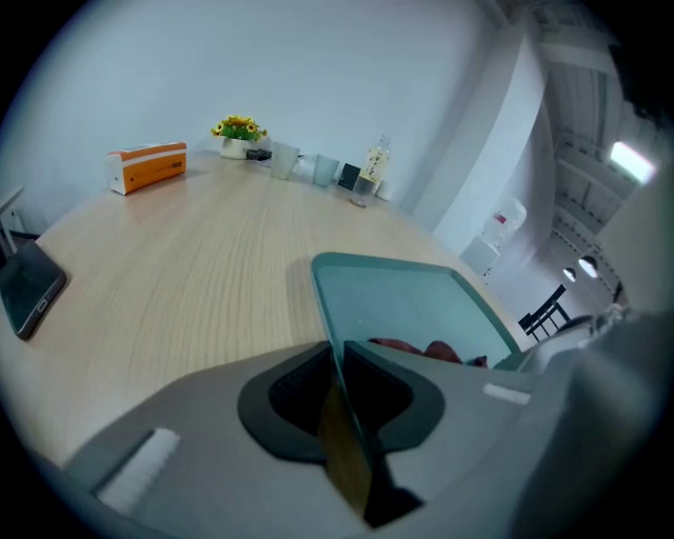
Prompt: What's the range from the camera to the tray near <421, 304>?
Response: roughly 184 mm

Prompt: Looking at this photo, is pixel <249, 234> farther from the camera than pixel <418, 337>? Yes or no?
Response: yes

Prompt: What's the spatial distance between pixel <424, 165> and the tray near <421, 304>?
Response: roughly 1133 mm

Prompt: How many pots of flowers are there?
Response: Just one

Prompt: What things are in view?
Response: Tray, phone, orange and white box, potted yellow flowers, cups, bottle, chair

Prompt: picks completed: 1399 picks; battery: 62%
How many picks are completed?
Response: 1399 picks have been completed.

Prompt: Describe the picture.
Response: A gripper is over the edge of a pale green tray on a light wooden table, with assorted items along the table's far side and a white room behind.

Prompt: Depth to pixel <341, 324>, please.
Response: roughly 136 mm

